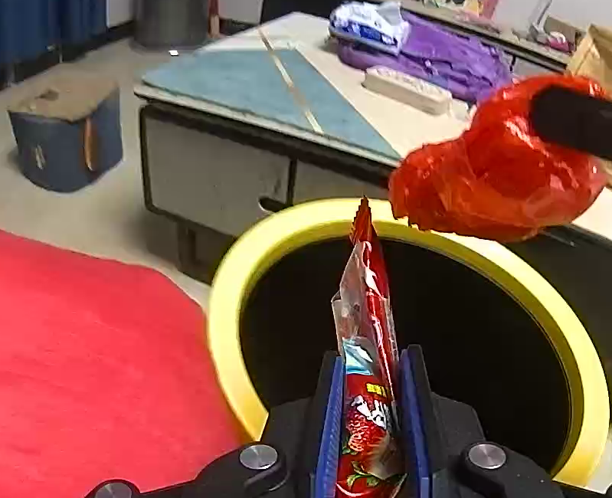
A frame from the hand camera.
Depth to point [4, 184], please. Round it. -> 47 inches
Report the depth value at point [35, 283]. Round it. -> 8 inches
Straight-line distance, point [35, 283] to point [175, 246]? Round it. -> 36 inches
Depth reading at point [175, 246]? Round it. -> 43 inches
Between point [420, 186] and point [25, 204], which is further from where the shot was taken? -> Point [25, 204]
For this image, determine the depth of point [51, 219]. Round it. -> 43 inches
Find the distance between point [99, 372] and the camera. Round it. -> 7 inches
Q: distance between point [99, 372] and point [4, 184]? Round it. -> 53 inches
